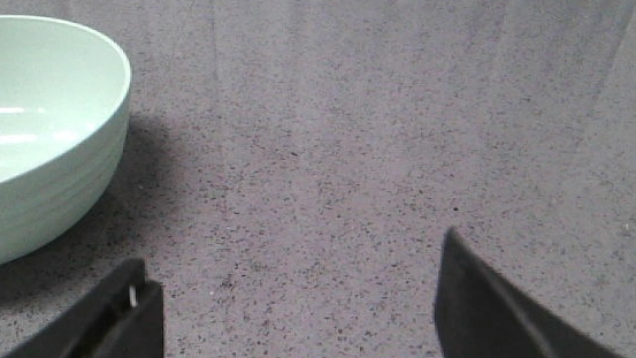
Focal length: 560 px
The separation between the fingertips and the bowl at (24, 94) measures 36.9 centimetres.
